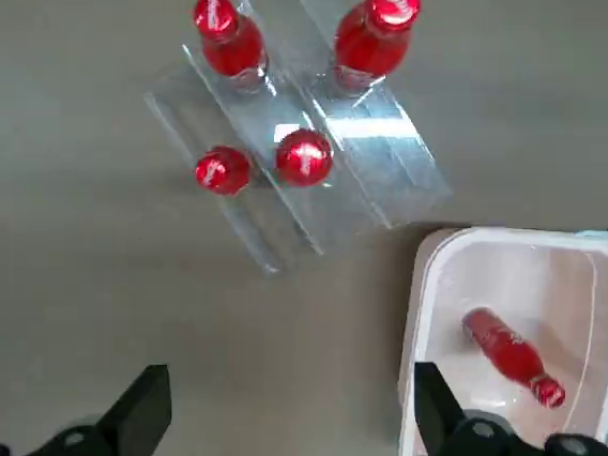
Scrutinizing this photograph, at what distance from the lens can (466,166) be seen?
55.9 centimetres

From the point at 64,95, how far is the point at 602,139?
2.375 ft

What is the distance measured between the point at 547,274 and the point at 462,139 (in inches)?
9.01

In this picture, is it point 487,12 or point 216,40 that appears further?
point 487,12

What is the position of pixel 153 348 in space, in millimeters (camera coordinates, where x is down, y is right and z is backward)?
(175, -218, -612)

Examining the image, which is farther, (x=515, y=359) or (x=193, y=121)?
(x=193, y=121)

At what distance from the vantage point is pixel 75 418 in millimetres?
630

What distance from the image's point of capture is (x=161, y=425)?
131mm

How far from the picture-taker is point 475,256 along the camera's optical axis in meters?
0.579

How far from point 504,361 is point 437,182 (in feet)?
0.781

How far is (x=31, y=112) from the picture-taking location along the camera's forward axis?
552mm

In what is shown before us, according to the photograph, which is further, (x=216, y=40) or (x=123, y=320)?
(x=123, y=320)

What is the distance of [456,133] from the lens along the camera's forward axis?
0.550 meters

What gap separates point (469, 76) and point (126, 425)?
1.842ft

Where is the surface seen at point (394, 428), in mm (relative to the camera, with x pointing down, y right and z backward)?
(307, 138, -631)

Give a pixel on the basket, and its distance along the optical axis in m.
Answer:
(421,295), 0.454 m

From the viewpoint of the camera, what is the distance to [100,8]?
1.729 ft

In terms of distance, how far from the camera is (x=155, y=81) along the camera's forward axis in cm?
54.3
